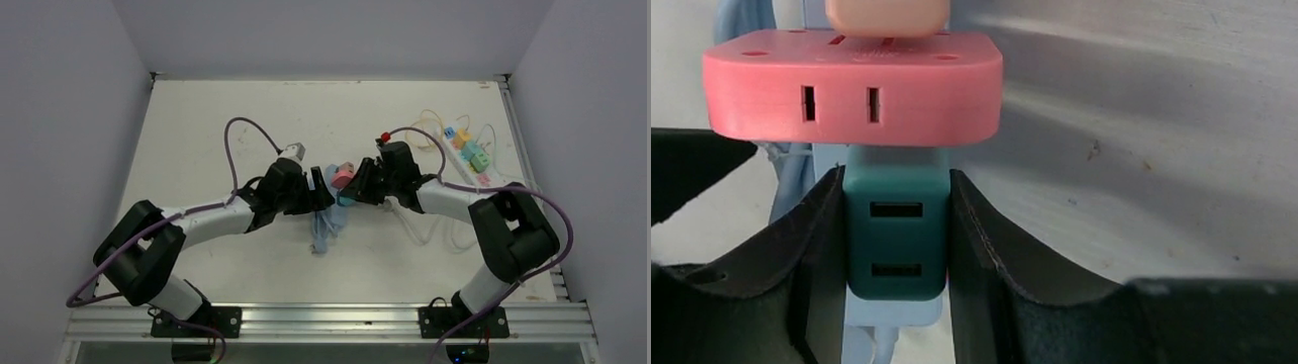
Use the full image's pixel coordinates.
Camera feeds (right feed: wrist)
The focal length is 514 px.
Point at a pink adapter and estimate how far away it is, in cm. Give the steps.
Pixel: (855, 93)
Edges: (703, 84), (1003, 90)
Size in pixels = sqrt((1003 - 703)**2 + (90 - 84)**2) = 300 px
Physical size ~ 6.2 cm
Depth = focal length * physical size / size in pixels = 514 * 6.2 / 300 = 10.6 cm
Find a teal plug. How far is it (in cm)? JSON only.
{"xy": [893, 243], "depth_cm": 10.8}
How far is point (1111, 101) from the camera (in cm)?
14.2
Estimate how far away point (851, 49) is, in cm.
11.3
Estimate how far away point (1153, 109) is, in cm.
13.5
